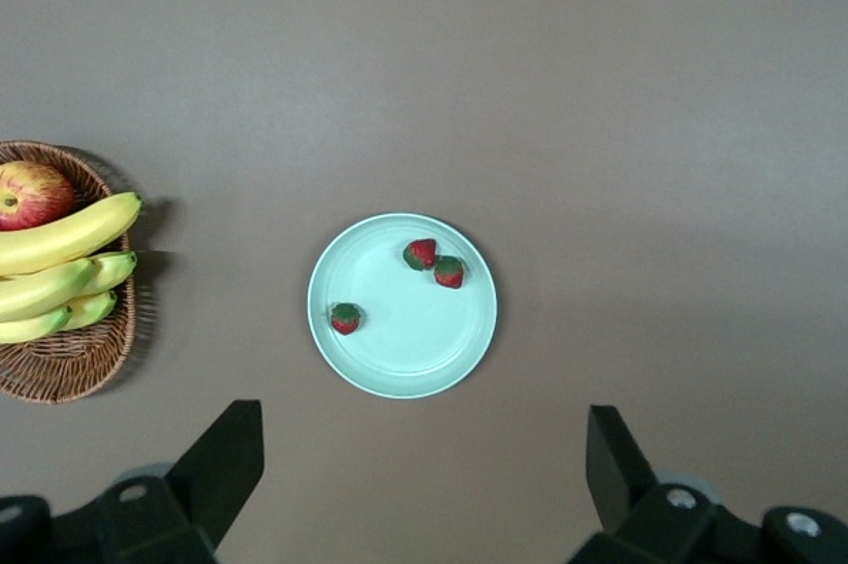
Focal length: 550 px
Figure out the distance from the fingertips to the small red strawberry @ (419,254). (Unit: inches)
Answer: 16.1 in
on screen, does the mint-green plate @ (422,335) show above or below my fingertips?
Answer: above
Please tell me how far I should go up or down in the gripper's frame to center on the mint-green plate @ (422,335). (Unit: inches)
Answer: 3.6 in down
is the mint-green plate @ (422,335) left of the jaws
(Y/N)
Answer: Y
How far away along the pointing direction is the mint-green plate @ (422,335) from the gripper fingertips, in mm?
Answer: 430 mm
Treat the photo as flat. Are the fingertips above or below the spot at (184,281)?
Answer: below
